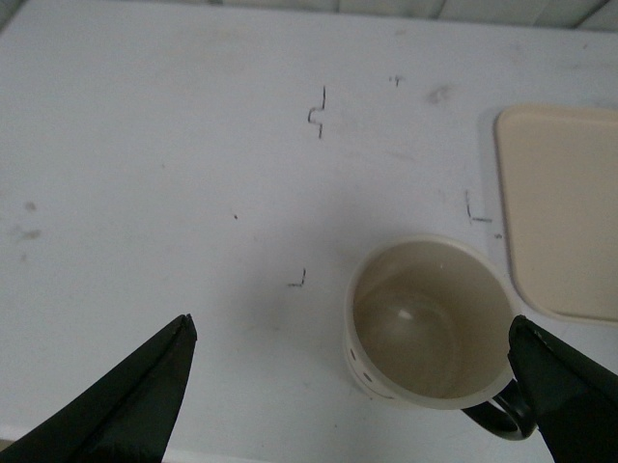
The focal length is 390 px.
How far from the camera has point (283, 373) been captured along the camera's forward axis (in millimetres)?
268

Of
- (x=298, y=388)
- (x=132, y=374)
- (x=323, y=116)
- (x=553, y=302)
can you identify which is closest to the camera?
(x=132, y=374)

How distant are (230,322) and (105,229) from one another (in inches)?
5.47

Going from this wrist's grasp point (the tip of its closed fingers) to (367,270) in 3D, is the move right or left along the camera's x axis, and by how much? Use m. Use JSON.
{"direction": "right", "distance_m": 0.026}

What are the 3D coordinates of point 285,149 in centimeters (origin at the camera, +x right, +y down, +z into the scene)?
(-2.2, -8.3, 36.6)

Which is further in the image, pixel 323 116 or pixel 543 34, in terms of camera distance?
pixel 543 34

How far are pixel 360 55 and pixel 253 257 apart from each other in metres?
0.268

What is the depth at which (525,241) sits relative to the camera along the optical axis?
1.040ft

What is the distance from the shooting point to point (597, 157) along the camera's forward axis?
35.9 centimetres

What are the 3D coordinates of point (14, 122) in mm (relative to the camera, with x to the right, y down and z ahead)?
(-296, -116, 385)

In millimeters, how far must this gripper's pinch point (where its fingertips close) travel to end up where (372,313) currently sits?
186

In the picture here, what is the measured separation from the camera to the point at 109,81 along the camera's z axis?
0.412 m

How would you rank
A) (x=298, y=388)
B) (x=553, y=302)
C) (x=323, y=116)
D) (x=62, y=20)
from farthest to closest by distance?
1. (x=62, y=20)
2. (x=323, y=116)
3. (x=553, y=302)
4. (x=298, y=388)

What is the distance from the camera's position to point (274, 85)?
1.333 feet

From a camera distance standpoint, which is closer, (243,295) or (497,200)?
(243,295)

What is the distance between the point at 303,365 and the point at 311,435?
4.5cm

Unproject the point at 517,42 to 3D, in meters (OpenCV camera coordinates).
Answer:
(0.240, -0.223, 0.439)

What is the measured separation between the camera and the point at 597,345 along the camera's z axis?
278mm

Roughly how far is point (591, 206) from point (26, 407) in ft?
1.525

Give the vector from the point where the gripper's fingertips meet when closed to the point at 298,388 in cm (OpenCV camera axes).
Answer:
(-1.6, 8.3, 16.2)

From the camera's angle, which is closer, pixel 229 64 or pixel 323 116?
pixel 323 116

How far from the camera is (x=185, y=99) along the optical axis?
1.304 feet

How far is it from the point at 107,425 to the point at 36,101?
452mm

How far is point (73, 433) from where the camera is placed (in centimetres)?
6.2

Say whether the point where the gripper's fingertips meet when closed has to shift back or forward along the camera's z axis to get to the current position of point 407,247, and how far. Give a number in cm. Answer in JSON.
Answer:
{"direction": "forward", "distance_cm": 12.4}

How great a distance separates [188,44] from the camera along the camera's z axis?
1.436 ft

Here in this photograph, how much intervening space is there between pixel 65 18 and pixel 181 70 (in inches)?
7.18
